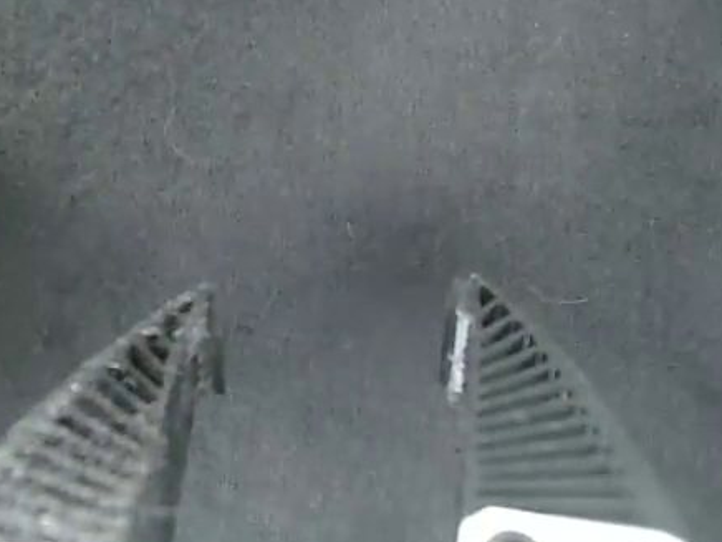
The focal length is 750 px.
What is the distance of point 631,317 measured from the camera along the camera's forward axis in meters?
0.19

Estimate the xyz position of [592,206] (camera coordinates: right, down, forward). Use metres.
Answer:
(0.056, -0.016, 0.189)

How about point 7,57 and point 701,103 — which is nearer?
point 7,57

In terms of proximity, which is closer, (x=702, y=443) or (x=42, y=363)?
(x=42, y=363)

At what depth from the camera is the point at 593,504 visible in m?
0.09

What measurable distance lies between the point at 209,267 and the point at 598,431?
0.10 m

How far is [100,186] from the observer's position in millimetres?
171

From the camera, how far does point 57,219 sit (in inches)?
6.70

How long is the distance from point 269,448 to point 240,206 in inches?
2.24

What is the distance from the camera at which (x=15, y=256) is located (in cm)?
16.9

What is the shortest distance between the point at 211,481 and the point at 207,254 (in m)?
0.05

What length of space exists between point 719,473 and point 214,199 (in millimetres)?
137

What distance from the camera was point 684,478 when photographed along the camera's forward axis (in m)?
0.19

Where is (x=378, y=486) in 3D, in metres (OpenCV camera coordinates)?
(0.004, 0.050, 0.181)

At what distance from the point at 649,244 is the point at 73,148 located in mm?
140

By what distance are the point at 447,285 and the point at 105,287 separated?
0.08 metres

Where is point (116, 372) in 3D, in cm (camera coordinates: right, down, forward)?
(-3.4, 1.4, 10.4)

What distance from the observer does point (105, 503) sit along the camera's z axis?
0.280 feet

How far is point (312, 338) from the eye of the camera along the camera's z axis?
0.587 feet

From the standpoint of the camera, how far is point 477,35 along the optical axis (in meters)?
0.18
